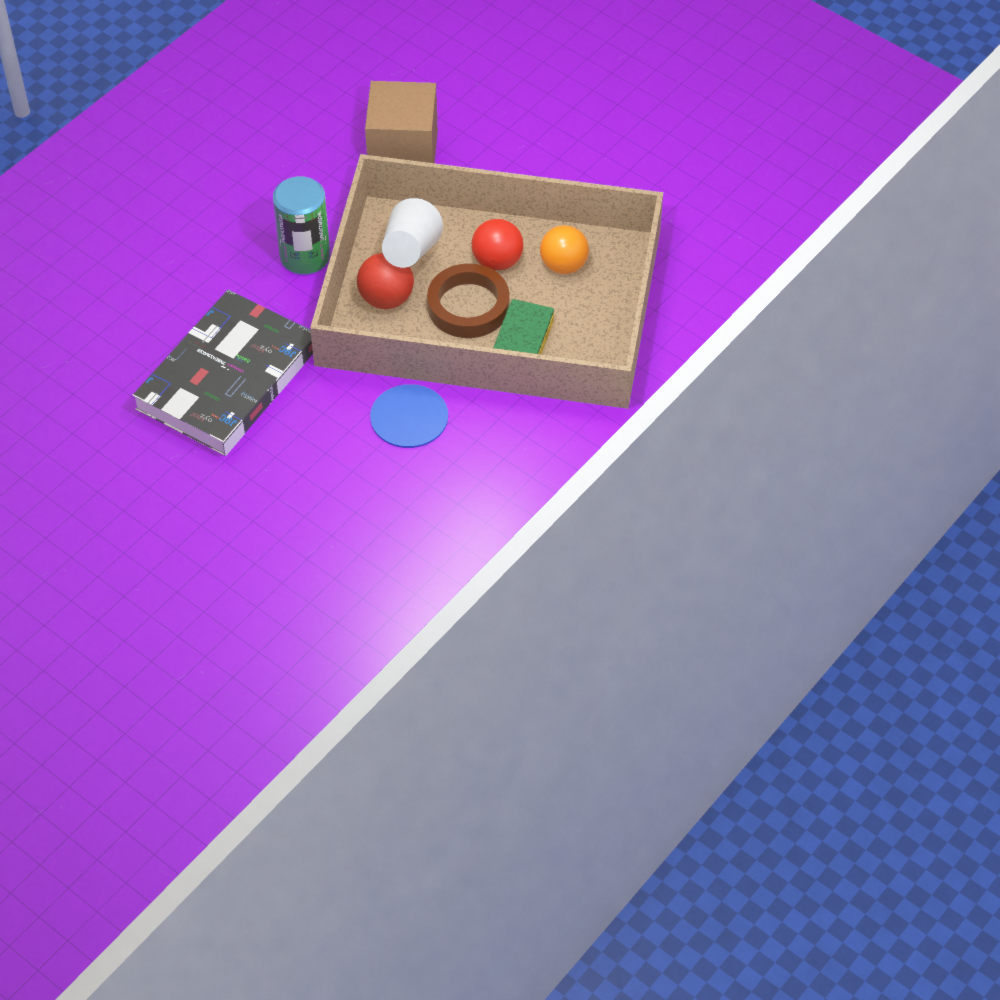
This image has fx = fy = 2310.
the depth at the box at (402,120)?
approximately 3.04 metres
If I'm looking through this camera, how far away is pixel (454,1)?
approximately 3.30 metres
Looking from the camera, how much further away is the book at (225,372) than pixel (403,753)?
approximately 0.63 metres
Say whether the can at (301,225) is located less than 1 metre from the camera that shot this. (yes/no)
no
